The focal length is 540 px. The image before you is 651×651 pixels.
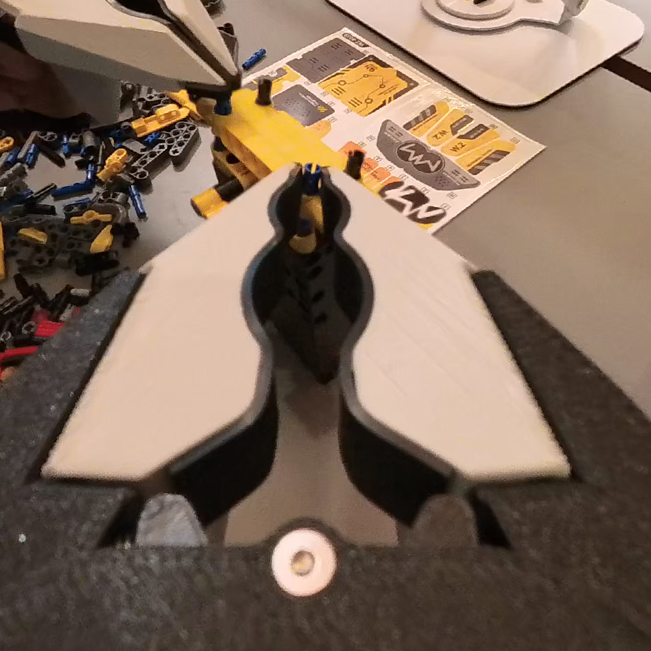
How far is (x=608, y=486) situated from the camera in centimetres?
6.8

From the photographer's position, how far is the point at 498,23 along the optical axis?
1.235ft

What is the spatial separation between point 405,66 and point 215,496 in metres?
0.370

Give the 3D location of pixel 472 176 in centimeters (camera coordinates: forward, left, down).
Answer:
(31.4, -8.9, -9.3)

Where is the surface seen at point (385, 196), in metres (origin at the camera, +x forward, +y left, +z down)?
(0.310, -0.036, -0.080)

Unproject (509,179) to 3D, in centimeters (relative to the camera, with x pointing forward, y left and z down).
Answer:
(31.3, -11.1, -9.1)

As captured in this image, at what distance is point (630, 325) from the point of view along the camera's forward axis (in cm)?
26.5

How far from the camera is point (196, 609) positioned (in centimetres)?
5.5

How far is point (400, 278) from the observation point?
3.75 inches

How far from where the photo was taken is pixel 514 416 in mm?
75

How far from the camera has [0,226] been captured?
296mm

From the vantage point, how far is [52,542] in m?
0.063

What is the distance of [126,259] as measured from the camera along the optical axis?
0.295 meters
